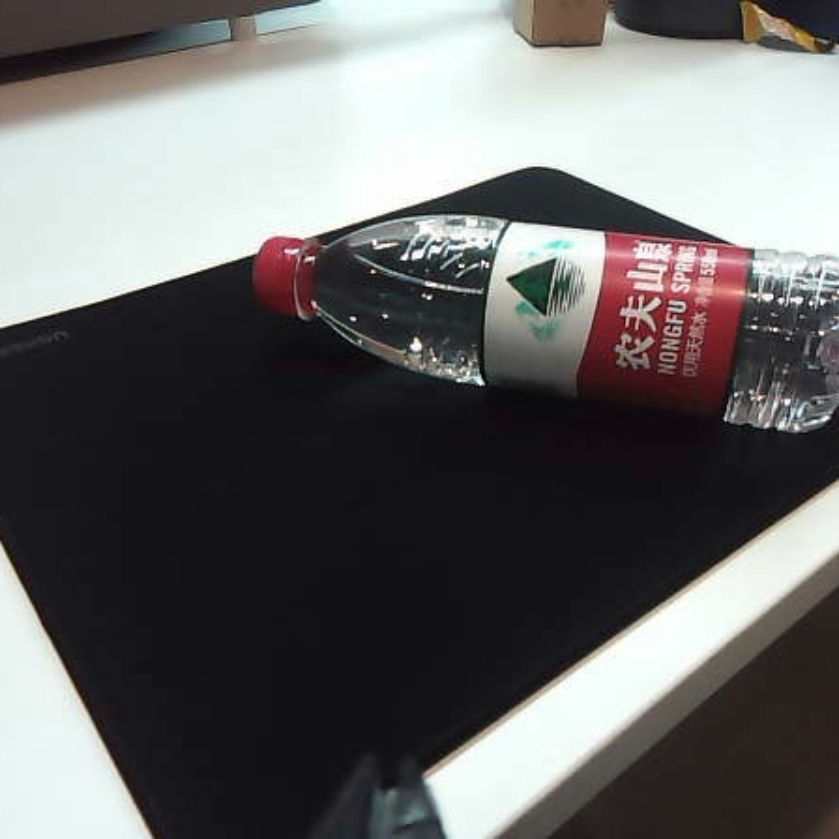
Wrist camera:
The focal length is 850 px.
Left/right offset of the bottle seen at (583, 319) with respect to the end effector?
The lateral offset of the bottle seen at (583, 319) from the gripper fingertips is 1.9 inches to the right.
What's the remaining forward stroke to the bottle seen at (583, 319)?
Looking down the gripper's axis, the fingertips are behind the bottle seen at (583, 319) by 8.4 inches.
